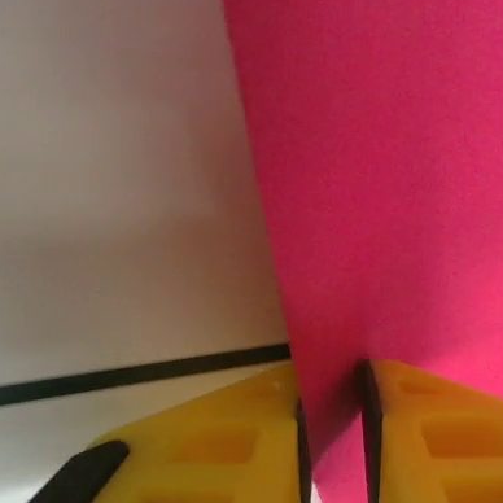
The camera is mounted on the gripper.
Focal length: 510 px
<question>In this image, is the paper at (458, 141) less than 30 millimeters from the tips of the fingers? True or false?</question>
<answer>False.</answer>
